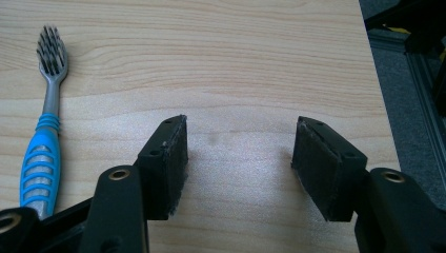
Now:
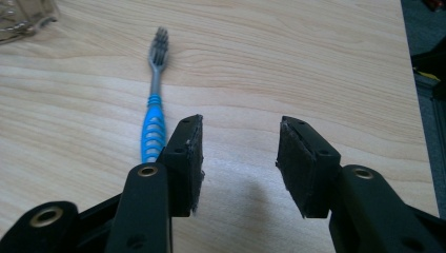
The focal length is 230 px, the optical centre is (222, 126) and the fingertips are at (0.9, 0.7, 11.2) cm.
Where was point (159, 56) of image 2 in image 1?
[49, 63]
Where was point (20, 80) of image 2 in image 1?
out of view
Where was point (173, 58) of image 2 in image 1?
[77, 62]
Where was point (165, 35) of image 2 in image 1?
[54, 35]
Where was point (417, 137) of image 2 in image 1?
[376, 107]
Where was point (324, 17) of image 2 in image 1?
out of view
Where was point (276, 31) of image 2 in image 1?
[204, 7]
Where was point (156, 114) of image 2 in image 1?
[42, 141]
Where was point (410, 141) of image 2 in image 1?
[369, 114]
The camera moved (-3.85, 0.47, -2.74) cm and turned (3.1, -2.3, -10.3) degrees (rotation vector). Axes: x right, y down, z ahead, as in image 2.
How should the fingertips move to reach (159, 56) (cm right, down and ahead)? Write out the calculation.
Same point in image 1: (49, 63)
Lens distortion: small
Without the rotation = (49, 63) rotated by (-3.1, 2.3, 10.3) degrees = (78, 50)
Parallax in x = 78 − 159 = -81 px
Pixels from centre = 78 − 222 = -144 px
Depth = (focal length × move right − pixels from centre × move ahead) / parallax = (230 × (-3.85) − (-144) × (-2.74)) / (-81) = (-885.5 − 394.56) / (-81) = -1280.06 / (-81) = 15.8 cm
Right of the camera = (x − centre x) × depth / focal length = (159 − 222) × 15.8 / 230 = -4.3 cm
Down from the camera = (y − centre y) × depth / focal length = (56 − 126) × 15.8 / 230 = -4.8 cm
Offset = (right, down, depth) − fingertips = (-4.3, -4.8, 15.8) − (0.9, 0.7, 11.2) = (-5.2, -5.5, 4.6) cm
Would the fingertips close on that exact spot? no
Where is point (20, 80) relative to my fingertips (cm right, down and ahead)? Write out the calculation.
Same point in image 1: out of view, so can't triangulate
Depth ≈ 15.2 cm
Right of the camera ≈ -13.5 cm
Down from the camera ≈ -3.1 cm
Offset = (right, down, depth) − fingertips = (-13.5, -3.1, 15.2) − (0.9, 0.7, 11.2) = (-14.4, -3.8, 4.0) cm
Would the fingertips close on that exact spot? no
